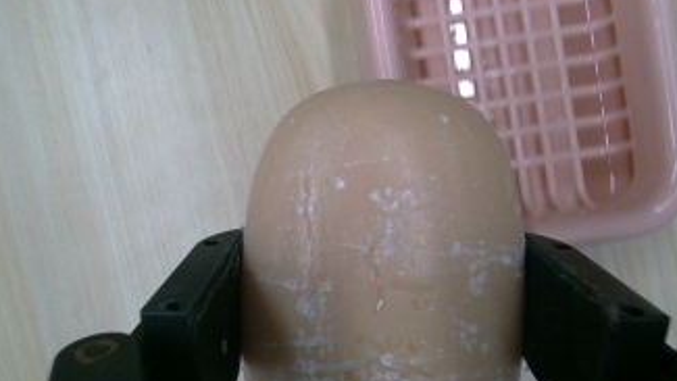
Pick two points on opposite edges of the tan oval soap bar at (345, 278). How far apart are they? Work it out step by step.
Physical size ≈ 4.9 cm
Opposite edges: (244, 278), (521, 278)
Apparent size = 521 - 244 = 277 px
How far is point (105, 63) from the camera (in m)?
0.161
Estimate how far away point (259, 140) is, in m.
0.161
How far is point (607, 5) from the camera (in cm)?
14.2
